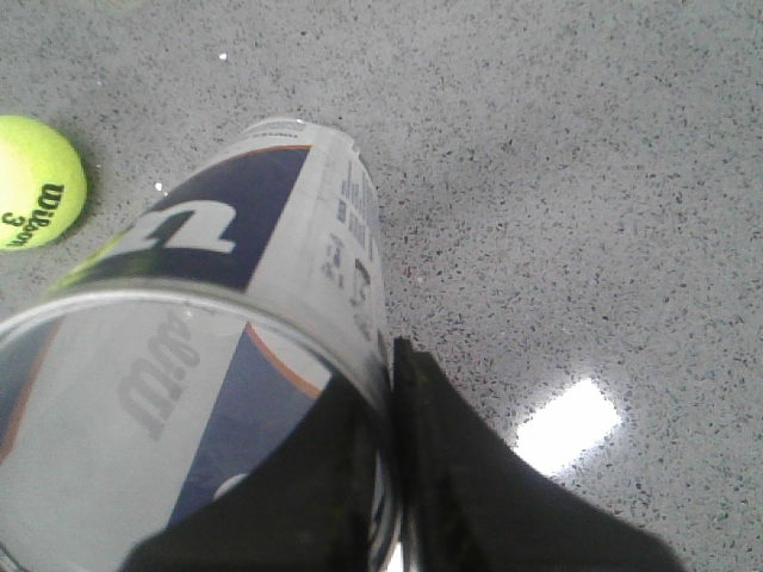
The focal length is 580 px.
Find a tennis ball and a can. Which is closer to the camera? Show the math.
Tennis ball: pixel (43, 185), depth ≈ 27.9 cm
Can: pixel (181, 378), depth ≈ 15.7 cm
Depths: 15.7 < 27.9
Closer: can
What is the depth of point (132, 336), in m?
0.150
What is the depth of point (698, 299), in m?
0.289
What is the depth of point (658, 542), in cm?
6.0
